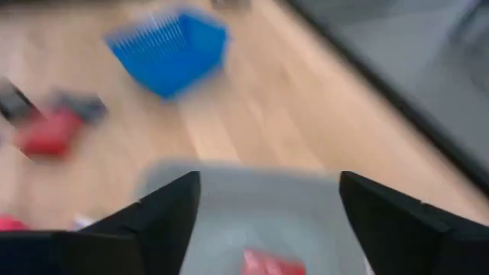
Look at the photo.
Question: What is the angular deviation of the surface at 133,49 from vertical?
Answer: 8 degrees

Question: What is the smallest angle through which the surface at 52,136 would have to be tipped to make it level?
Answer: 5 degrees

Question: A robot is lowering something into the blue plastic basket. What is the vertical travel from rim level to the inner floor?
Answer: 0.055 m

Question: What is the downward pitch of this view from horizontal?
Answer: 52 degrees

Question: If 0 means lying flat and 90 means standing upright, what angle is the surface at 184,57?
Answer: 2 degrees

